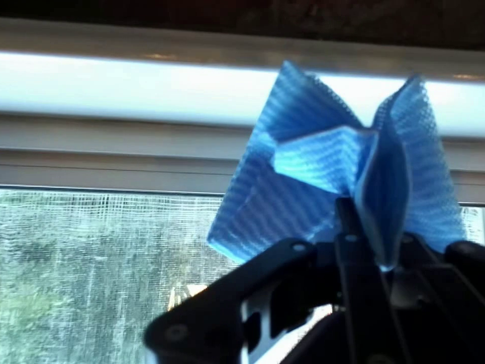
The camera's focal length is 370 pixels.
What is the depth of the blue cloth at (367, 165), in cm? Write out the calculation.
Physical size ≈ 8.7 cm
Edges: (240, 161), (447, 169)
Apparent size = √((447 − 240)² + (169 − 161)²) = 207 px
Distance from the camera = focal length × physical size / apparent size = 370 × 8.7 / 207 = 15.6 cm
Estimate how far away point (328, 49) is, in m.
0.189
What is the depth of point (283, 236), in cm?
16.2
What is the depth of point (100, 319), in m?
0.294
